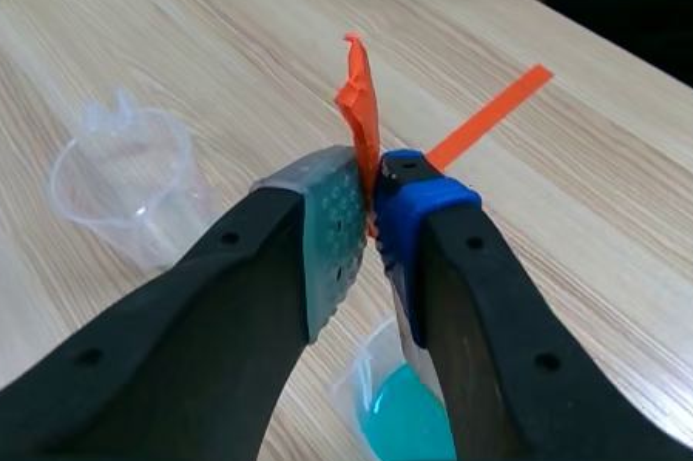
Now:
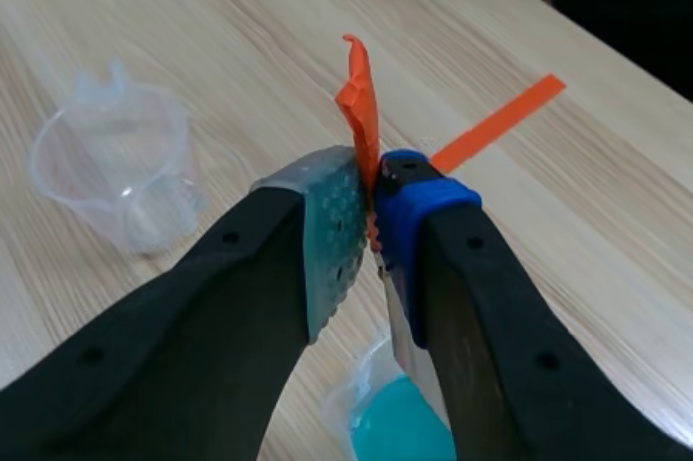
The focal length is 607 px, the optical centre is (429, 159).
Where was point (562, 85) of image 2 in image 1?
[550, 74]
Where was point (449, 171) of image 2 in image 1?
[446, 167]
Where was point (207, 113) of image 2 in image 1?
[212, 130]
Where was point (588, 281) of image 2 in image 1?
[585, 259]
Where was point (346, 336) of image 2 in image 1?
[353, 326]
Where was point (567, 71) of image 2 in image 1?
[554, 61]
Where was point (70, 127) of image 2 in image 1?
[84, 153]
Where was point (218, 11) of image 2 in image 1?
[217, 34]
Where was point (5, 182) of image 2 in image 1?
[30, 211]
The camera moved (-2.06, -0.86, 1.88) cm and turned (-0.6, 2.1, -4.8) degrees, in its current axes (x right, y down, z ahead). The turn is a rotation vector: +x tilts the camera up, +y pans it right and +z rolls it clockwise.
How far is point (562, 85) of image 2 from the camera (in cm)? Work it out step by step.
Match in image 1: (550, 74)
Lens distortion: small
With the camera's turn undone = (550, 74) rotated by (0.6, -2.1, 4.8) degrees = (534, 78)
Parallax in x = 534 − 562 = -28 px
Pixels from centre = 534 − 429 = 105 px
Depth = (focal length × move right − pixels from centre × move ahead) ÷ parallax = (607 × (-2.06) − 105 × 1.88) ÷ (-28) = (-1250.42 − 197.4) ÷ (-28) = -1447.82 ÷ (-28) = 51.7 cm
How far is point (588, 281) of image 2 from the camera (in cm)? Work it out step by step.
Match in image 1: (585, 259)
Lens distortion: small
With the camera's turn undone = (585, 259) rotated by (0.6, -2.1, 4.8) degrees = (553, 263)
Parallax in x = 553 − 588 = -35 px
Pixels from centre = 553 − 429 = 124 px
Depth = (focal length × move right − pixels from centre × move ahead) ÷ parallax = (607 × (-2.06) − 124 × 1.88) ÷ (-35) = (-1250.42 − 233.12) ÷ (-35) = -1483.54 ÷ (-35) = 42.4 cm
